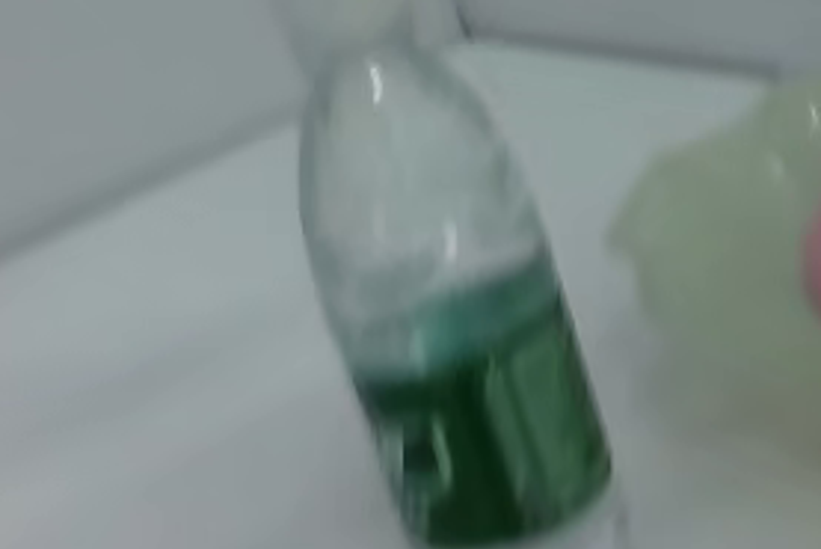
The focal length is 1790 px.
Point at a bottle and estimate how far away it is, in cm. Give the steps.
Location: (428, 247)
Endpoints: (334, 329), (550, 257)
Apparent size = √((550 - 334)² + (329 - 257)²) = 228 px
Physical size ≈ 5.7 cm
Distance from the camera = focal length · physical size / apparent size = 1790 · 5.7 / 228 = 44.8 cm
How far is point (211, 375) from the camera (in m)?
0.692
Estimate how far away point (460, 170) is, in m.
0.434
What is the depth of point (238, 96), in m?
0.972
